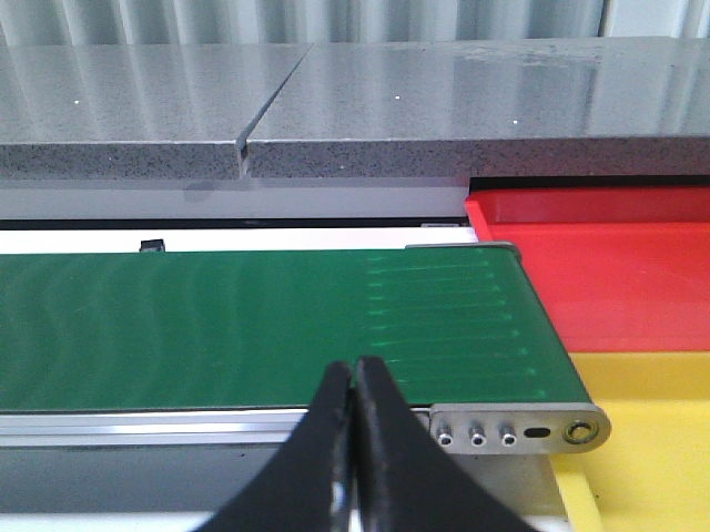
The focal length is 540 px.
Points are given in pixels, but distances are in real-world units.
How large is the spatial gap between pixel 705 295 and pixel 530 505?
10.34 inches

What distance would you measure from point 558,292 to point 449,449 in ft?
0.783

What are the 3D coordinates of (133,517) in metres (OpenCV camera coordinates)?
(-0.112, 0.136, 0.284)

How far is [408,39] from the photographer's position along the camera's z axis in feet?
3.514

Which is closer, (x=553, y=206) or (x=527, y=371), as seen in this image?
(x=527, y=371)

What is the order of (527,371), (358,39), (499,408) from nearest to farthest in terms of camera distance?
(499,408)
(527,371)
(358,39)

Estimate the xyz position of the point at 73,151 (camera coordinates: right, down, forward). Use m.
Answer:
(-0.266, -0.098, 0.527)

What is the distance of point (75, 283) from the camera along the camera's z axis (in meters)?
0.353

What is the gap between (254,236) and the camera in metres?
0.555

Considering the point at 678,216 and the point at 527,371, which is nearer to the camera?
the point at 527,371

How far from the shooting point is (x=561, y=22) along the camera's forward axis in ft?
3.451

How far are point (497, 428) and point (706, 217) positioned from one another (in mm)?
423

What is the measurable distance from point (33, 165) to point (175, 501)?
0.395 m

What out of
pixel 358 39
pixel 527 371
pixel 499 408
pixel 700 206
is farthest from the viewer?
pixel 358 39

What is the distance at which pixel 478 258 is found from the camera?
368 mm

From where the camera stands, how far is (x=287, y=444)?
0.081 meters

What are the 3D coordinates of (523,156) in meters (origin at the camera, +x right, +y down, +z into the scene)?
(0.161, -0.091, 0.516)

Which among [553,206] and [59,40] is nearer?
[553,206]

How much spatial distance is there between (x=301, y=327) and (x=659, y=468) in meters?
0.210

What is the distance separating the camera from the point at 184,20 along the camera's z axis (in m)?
1.070

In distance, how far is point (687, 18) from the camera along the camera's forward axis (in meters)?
1.022

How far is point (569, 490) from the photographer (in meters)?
0.260

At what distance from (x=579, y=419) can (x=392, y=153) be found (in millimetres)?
327
